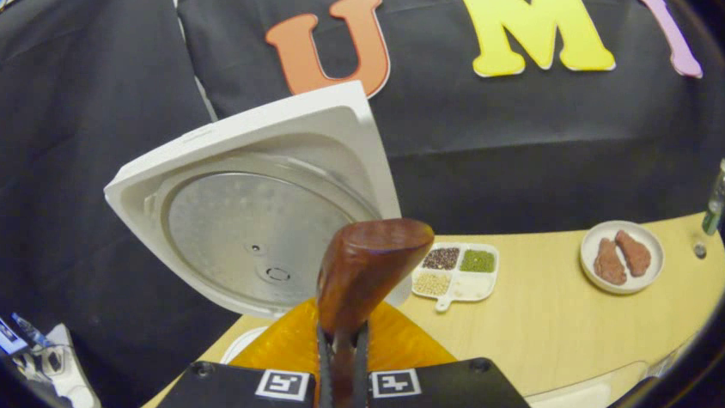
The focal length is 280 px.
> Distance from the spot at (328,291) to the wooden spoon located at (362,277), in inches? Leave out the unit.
0.7
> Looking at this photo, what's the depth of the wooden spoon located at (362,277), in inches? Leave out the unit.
3.3
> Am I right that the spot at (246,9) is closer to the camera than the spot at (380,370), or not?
No
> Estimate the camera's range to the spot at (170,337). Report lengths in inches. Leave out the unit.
30.9
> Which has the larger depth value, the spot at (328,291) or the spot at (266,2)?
spot at (266,2)
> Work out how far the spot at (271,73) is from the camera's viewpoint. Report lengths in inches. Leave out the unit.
23.9
